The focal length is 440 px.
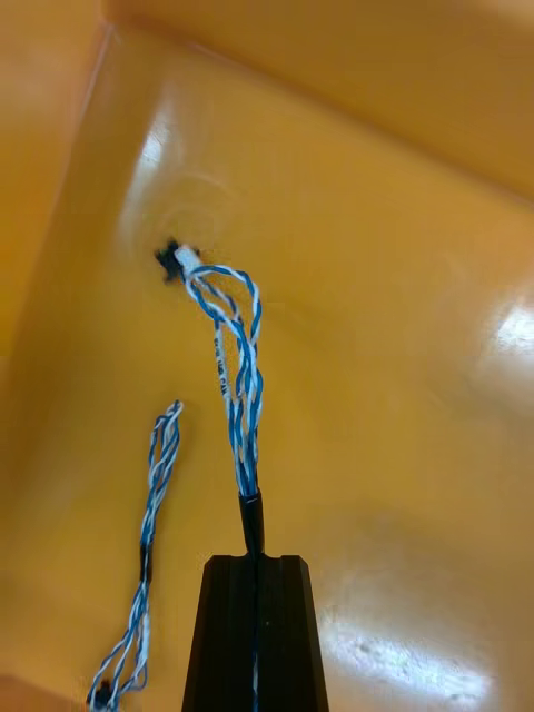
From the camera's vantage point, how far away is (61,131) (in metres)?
0.143

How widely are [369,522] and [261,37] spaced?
6.55 inches

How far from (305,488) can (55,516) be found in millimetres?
101

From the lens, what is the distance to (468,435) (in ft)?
0.506

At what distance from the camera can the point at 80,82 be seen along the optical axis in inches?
5.51

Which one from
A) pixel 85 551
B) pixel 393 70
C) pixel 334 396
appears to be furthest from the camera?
pixel 85 551

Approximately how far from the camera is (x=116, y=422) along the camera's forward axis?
0.539ft

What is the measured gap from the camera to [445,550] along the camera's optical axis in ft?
0.540

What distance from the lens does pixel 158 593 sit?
0.179 metres

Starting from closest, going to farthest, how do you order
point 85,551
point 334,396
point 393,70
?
point 393,70 < point 334,396 < point 85,551

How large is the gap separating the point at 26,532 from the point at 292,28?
20.5 centimetres

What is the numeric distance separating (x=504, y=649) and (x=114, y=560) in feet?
0.525

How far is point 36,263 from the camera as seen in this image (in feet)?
0.503

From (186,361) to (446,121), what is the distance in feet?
0.369

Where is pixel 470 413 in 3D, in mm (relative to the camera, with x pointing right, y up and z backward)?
(74, -20, -153)

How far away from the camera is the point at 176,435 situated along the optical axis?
0.518 ft

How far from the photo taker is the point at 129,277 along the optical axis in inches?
6.00

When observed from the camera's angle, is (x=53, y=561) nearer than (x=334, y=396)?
No

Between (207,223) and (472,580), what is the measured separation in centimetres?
16.5

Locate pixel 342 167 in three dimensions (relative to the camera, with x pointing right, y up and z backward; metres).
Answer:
(0.027, 0.060, -0.140)

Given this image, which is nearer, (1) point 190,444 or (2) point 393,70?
(2) point 393,70

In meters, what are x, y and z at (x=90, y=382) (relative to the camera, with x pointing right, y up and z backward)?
(-0.062, -0.010, -0.162)
